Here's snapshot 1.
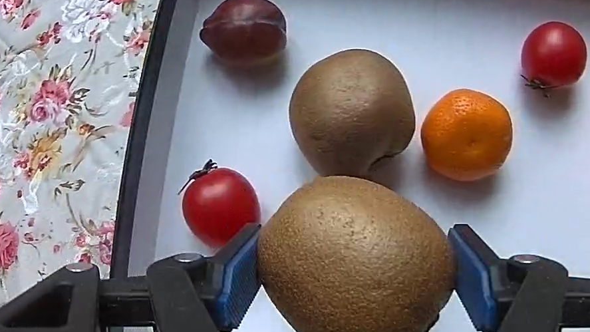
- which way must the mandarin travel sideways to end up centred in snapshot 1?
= left
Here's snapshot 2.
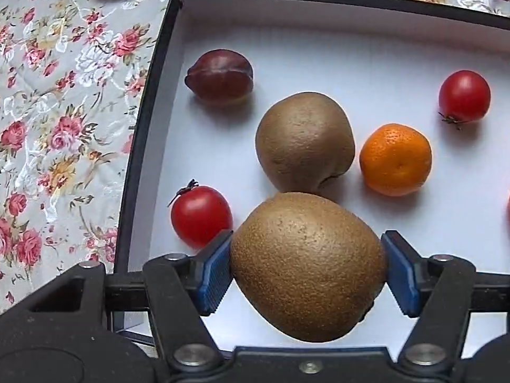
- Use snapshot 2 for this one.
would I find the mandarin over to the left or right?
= right
